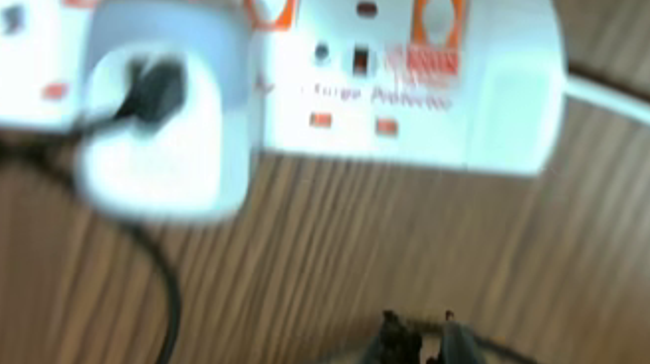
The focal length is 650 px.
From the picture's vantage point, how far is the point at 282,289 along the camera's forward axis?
0.278 m

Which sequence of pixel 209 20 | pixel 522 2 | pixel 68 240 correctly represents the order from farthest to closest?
pixel 68 240, pixel 522 2, pixel 209 20

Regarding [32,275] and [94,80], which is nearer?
[94,80]

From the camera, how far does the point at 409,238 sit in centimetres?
26.4

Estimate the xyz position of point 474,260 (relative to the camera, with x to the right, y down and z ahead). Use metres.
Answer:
(0.063, 0.033, 0.267)

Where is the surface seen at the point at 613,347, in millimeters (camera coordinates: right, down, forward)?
(131, 76, 283)

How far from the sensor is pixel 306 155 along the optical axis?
25.2 centimetres

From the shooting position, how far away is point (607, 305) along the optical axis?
27.3 cm

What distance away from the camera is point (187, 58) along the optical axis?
179 mm

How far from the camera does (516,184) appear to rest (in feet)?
0.824

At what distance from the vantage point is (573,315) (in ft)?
0.907

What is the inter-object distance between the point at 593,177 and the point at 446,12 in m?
0.098

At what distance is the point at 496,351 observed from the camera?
0.939 ft

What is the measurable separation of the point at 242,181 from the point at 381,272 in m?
0.094

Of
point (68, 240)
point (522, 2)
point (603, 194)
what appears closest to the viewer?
point (522, 2)

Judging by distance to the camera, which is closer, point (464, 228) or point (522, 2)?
point (522, 2)

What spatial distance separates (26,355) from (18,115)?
4.75 inches

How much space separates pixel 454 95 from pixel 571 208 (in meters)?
0.082

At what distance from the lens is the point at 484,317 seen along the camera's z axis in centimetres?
27.9

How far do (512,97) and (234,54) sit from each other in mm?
92

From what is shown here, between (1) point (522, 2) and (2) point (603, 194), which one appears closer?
(1) point (522, 2)

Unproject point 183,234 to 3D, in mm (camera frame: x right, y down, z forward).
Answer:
(-54, 20, 270)

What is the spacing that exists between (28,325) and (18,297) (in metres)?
0.014
